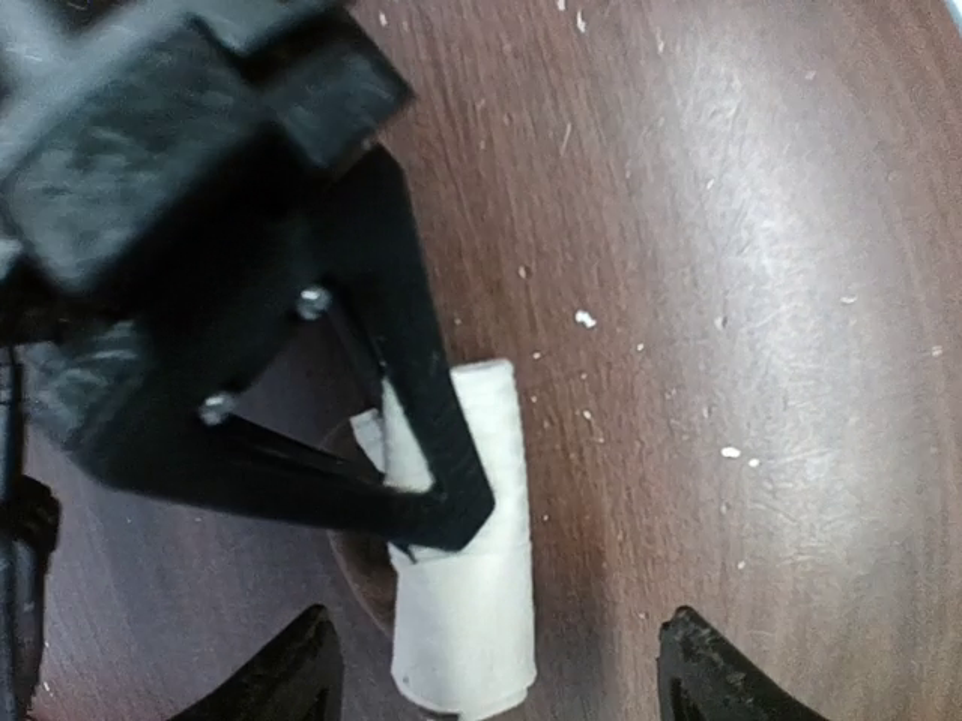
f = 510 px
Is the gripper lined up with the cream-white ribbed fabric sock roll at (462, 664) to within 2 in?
Yes
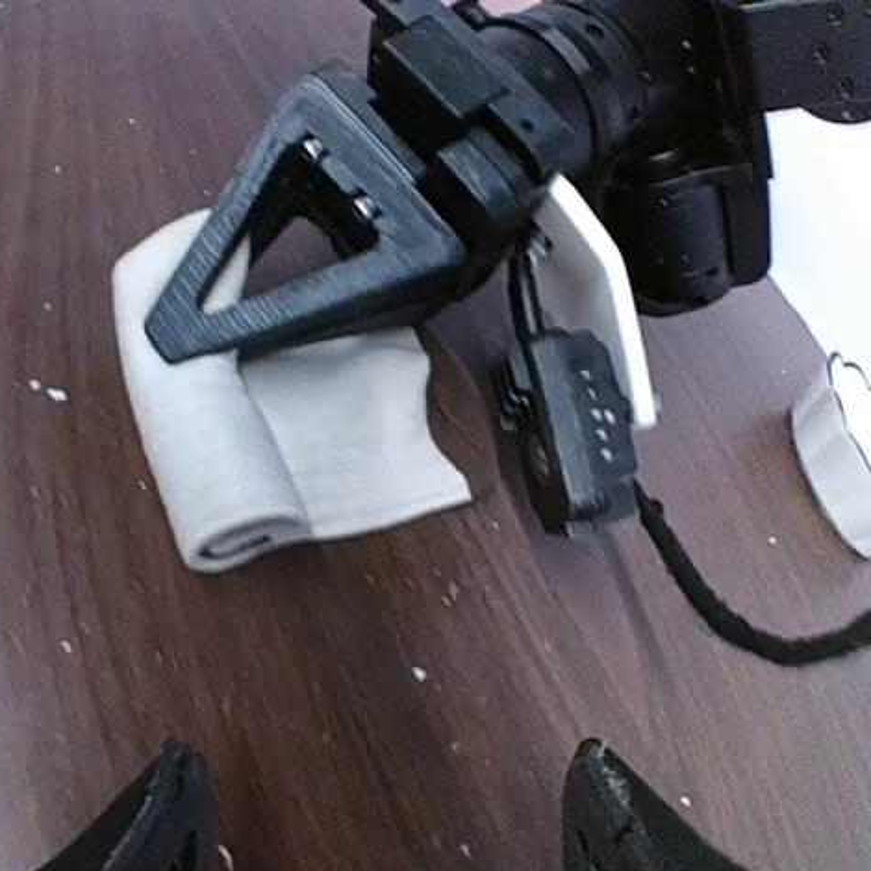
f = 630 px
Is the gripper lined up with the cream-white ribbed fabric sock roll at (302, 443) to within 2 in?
Yes
